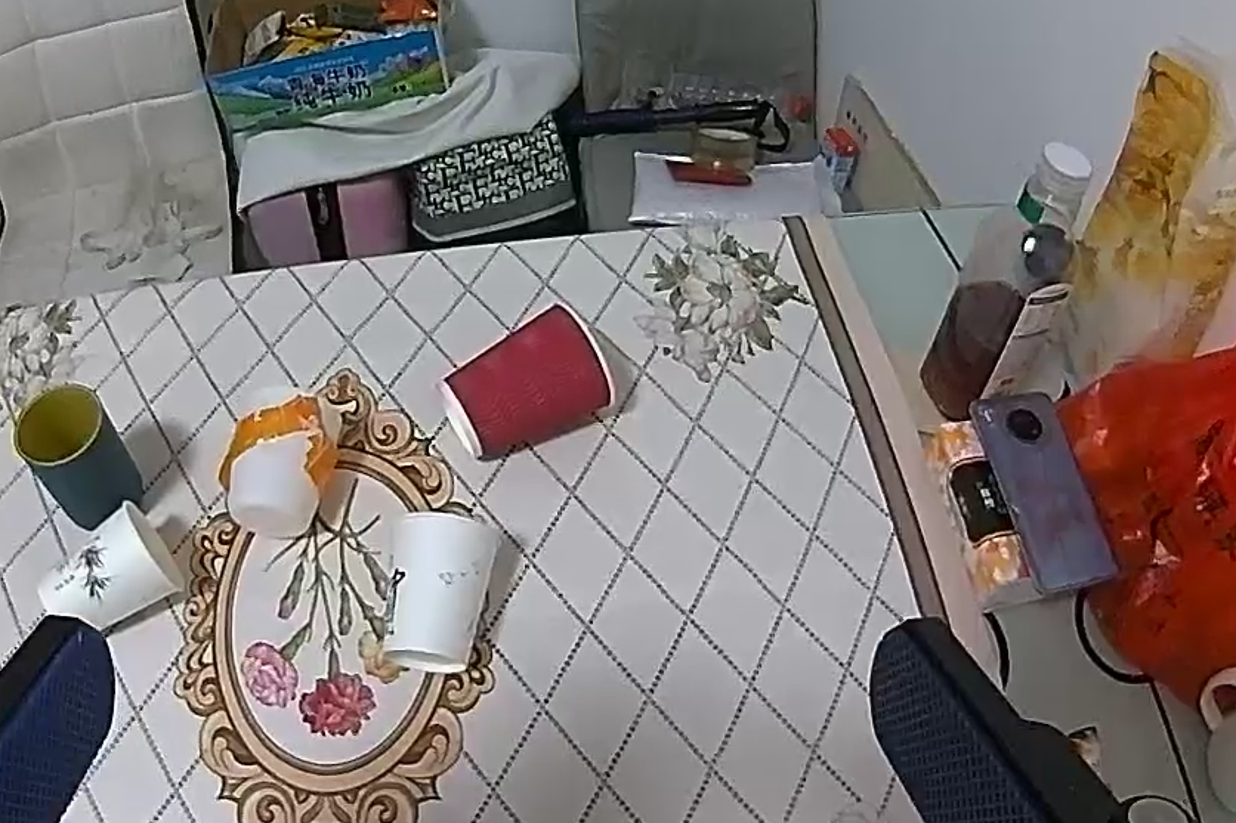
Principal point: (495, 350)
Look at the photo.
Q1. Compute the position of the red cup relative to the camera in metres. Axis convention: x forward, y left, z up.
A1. [0.625, -0.034, -0.015]

